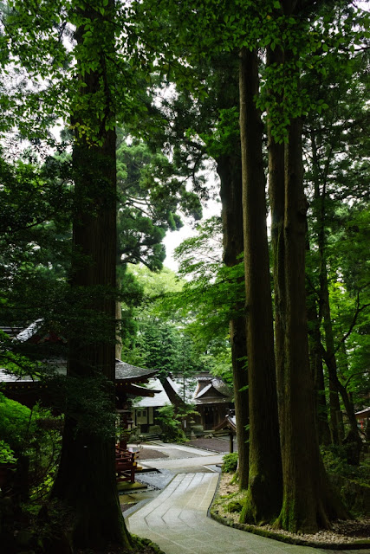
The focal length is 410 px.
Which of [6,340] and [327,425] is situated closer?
[6,340]

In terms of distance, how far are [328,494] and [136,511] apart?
4.58 metres

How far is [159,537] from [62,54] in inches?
272

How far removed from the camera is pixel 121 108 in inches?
212

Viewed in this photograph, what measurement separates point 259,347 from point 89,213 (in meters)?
4.55

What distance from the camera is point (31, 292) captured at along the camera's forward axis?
3805 millimetres

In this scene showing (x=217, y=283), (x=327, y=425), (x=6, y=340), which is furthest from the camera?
(x=327, y=425)

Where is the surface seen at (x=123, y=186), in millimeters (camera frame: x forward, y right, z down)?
(26875, -4050, -5961)

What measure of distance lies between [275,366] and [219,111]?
5.97 metres

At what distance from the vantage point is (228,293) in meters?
8.84

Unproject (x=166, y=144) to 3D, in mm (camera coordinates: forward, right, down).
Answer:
(11969, -534, -3874)

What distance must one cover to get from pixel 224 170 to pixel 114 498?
9.20 metres

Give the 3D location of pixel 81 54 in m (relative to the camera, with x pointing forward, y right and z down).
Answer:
(4.91, -1.24, -2.68)

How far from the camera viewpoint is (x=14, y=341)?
147 inches

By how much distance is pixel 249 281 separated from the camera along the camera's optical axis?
25.8 feet

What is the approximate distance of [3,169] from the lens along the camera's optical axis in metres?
3.70

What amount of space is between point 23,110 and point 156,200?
775 centimetres

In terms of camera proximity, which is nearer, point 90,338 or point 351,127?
point 90,338

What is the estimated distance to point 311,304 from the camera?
9.10m

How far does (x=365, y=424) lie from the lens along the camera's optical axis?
18609mm

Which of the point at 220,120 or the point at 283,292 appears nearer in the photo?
the point at 283,292

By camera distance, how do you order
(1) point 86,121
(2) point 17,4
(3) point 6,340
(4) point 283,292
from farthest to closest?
(4) point 283,292 → (1) point 86,121 → (2) point 17,4 → (3) point 6,340

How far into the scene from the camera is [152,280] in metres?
35.9
